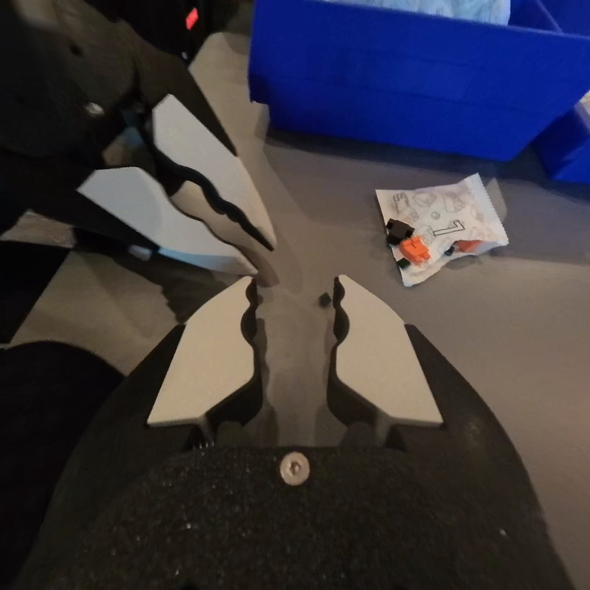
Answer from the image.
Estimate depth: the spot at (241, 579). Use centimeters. approx. 3.7 centimeters
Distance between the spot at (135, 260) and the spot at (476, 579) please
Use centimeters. approx. 22.7 centimeters
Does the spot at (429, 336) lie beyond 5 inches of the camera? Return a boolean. true
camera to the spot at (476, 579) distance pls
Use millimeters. approx. 37 millimeters
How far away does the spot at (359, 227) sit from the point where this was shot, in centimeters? approx. 22.1 centimeters
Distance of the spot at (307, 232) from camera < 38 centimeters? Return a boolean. true
